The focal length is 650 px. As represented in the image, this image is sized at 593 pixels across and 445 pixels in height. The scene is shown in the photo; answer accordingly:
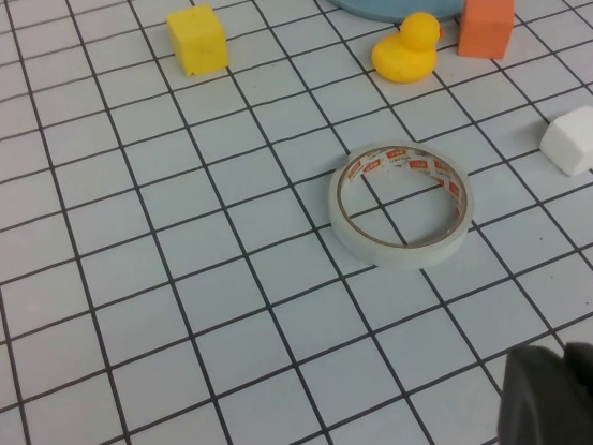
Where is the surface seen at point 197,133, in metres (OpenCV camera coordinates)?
(-0.070, -0.064, 0.467)

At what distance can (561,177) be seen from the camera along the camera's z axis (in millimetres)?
442

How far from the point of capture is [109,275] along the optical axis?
1.313ft

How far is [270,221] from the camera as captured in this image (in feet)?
1.39

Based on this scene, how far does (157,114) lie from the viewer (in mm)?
479

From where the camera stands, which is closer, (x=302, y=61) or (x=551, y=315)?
(x=551, y=315)

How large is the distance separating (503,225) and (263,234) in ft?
0.51

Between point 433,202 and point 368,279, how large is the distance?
0.249ft

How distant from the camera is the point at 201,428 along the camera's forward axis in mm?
345

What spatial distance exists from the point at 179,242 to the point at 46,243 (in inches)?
3.24

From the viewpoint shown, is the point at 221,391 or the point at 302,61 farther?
the point at 302,61

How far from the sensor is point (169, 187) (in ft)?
1.44

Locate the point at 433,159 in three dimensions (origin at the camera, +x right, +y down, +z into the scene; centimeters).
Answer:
(9.2, -4.2, 43.5)

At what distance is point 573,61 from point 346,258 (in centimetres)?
26.1

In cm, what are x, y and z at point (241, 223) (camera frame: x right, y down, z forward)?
(-3.5, 0.1, 42.2)

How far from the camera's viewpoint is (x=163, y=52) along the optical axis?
518mm

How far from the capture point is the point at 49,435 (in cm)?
34.4

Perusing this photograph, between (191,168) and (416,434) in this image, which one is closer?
(416,434)

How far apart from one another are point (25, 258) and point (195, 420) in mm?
153

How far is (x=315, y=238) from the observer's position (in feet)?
1.36

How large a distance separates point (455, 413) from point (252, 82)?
28.3 cm
